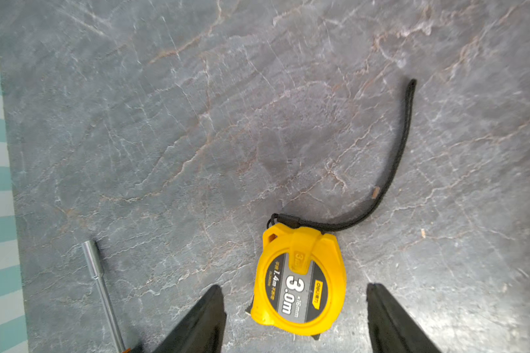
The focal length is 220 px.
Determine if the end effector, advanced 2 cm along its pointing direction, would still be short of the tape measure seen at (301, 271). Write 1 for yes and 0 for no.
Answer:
1
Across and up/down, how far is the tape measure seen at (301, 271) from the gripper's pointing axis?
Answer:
right by 0.5 cm / down by 2.2 cm
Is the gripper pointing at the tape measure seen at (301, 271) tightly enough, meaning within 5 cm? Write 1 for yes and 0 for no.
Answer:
1
